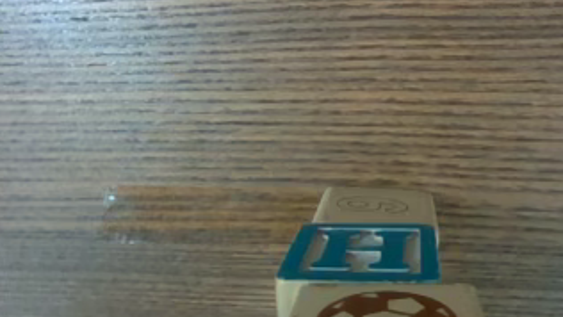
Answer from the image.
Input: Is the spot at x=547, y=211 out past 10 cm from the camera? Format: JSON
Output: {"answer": true}
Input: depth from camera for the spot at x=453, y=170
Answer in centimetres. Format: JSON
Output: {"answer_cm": 15.3}
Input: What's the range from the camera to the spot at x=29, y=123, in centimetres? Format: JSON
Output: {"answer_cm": 17.4}
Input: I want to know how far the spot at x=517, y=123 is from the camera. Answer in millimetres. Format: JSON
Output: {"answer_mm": 147}
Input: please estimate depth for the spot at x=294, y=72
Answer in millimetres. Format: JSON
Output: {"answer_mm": 156}
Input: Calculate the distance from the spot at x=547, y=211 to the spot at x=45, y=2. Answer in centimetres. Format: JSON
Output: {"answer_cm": 14.6}
